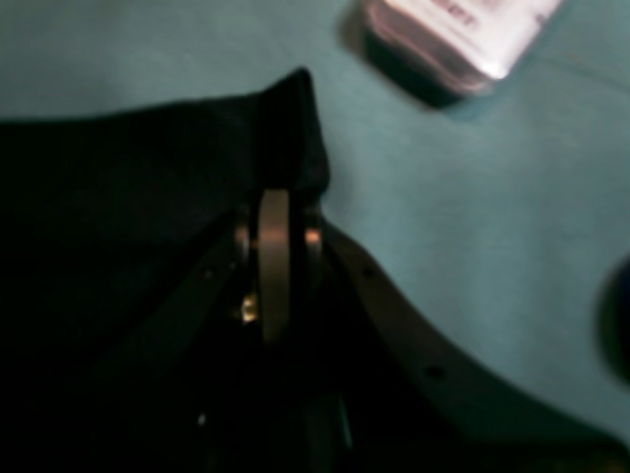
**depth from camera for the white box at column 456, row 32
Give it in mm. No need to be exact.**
113 millimeters

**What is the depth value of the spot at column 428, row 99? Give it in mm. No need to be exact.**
129 millimeters

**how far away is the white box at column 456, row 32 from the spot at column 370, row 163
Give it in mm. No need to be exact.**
46 millimeters

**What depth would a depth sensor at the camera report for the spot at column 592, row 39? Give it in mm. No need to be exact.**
137 millimeters

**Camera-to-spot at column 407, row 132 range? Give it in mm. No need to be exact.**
128 millimeters

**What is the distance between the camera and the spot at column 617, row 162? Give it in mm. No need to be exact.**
136 millimeters

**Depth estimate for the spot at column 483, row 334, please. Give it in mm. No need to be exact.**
127 millimeters

